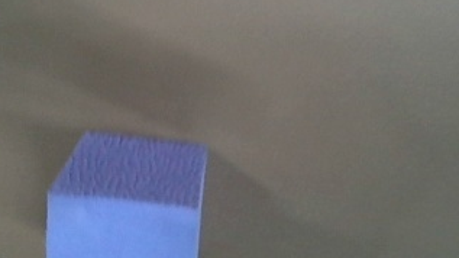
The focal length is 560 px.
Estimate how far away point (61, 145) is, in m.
0.28
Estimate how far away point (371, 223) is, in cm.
27.5
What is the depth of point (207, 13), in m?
0.24
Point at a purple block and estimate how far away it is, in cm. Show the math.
Position in the image: (125, 196)
Edge pixels: (48, 226), (197, 242)
Span in pixels = √((197 - 48)² + (242 - 226)²) = 150 px
Real span ≈ 5.8 cm
Distance from the camera = focal length · real span / span in pixels = 560 · 5.8 / 150 = 21.7 cm
